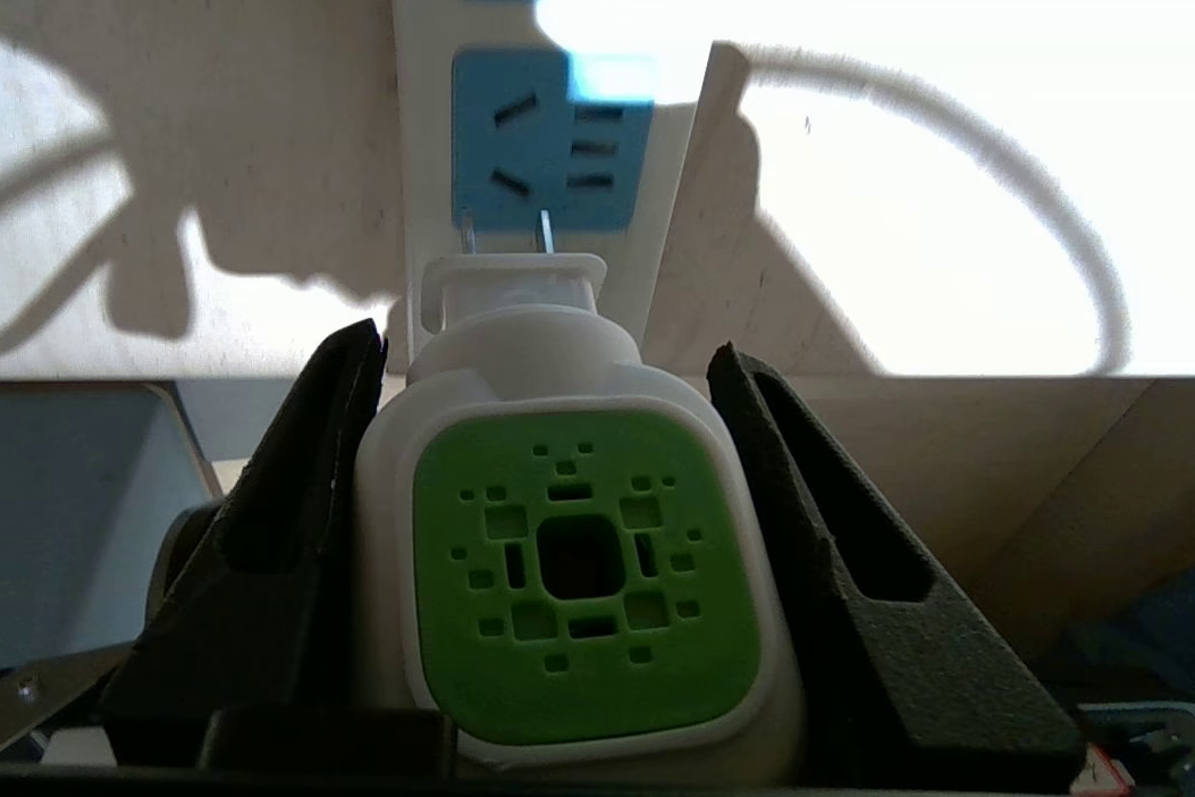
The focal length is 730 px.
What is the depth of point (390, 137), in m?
0.149
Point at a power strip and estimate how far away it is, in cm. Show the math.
Position in the image: (528, 142)
Opposite edges: (403, 169), (684, 157)
Size in the image = sqrt((684 - 403)**2 + (169 - 157)**2) = 281 px
True size ~ 5.1 cm
Depth = focal length * true size / size in the image = 730 * 5.1 / 281 = 13.2 cm
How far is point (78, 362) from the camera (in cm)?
19.0
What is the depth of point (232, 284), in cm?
17.2
